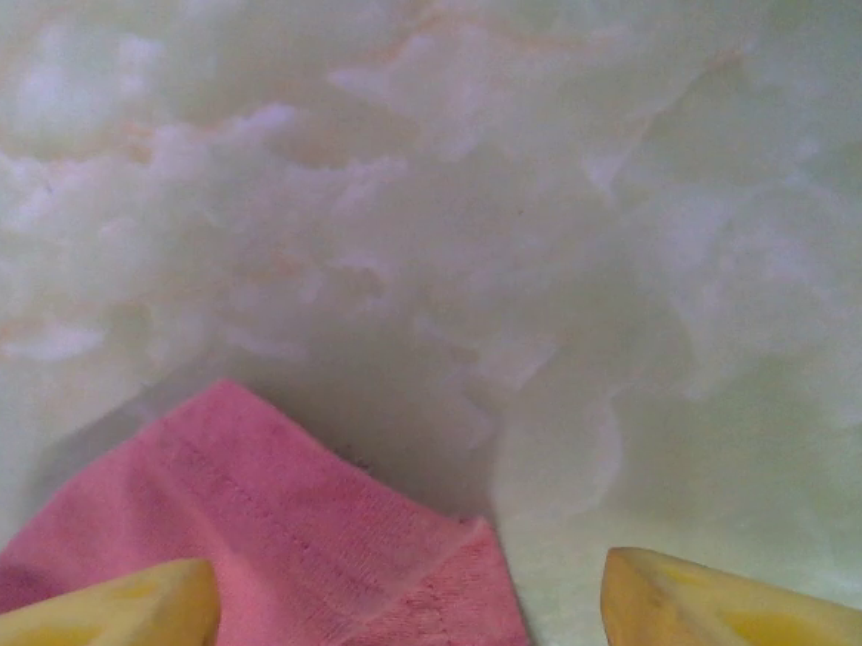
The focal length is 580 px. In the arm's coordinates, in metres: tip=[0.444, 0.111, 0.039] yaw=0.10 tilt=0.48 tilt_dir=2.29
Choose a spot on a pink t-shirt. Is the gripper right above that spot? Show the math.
Pink t-shirt: pixel (321, 577)
Going straight down, the gripper lands at: (430, 550)
Offset right in the image ≈ -0.020 m
Offset up in the image ≈ -0.004 m
Image right, in the arm's axes = (cos(yaw), sin(yaw)) = (cos(0.10), sin(0.10)) = (0.995, 0.100)
Image up, in the arm's axes = (-sin(yaw), cos(yaw)) = (-0.100, 0.995)
Move = offset right * image right + offset up * image up = -0.020 * (0.995, 0.100) + (-0.004) * (-0.100, 0.995) = (-0.019, -0.006) m
Target = tip + move = (0.444, 0.111) + (-0.019, -0.006) = (0.425, 0.105) m
Length of the move = sqrt((-0.019)^2 + (-0.006)^2) = 0.01992 m
Lined up (within 0.02 m)? 0.01992 < 0.02, so yes
